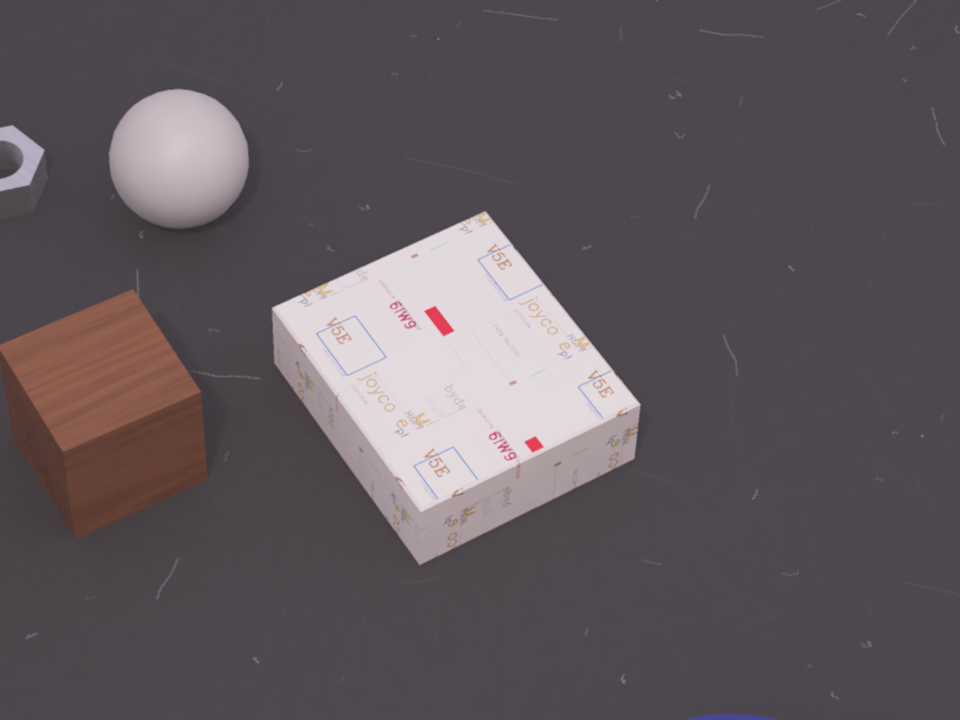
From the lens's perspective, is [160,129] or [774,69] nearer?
[160,129]

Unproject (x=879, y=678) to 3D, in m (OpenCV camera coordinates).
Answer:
(0.112, 0.089, 0.848)

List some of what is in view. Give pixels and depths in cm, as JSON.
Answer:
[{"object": "ball", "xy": [178, 159], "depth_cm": 91.0}, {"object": "block", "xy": [104, 413], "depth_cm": 84.4}]

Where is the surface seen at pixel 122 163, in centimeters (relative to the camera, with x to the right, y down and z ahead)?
(-10.9, -6.0, 91.7)

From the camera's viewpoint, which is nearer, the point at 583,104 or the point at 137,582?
the point at 137,582

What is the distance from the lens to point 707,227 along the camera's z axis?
948 mm

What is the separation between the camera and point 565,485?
2.886 ft

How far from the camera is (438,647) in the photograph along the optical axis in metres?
0.850

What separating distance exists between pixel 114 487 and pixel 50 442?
26 mm

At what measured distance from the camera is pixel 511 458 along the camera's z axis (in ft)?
2.809

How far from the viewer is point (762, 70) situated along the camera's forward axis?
99.0 cm

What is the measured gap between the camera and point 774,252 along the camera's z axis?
942mm

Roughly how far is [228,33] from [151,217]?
9.7cm

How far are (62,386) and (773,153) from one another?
25.3 centimetres

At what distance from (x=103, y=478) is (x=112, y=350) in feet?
0.120

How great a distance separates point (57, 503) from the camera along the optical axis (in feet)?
2.860

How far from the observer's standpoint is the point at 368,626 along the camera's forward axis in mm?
854

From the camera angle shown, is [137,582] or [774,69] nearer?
[137,582]
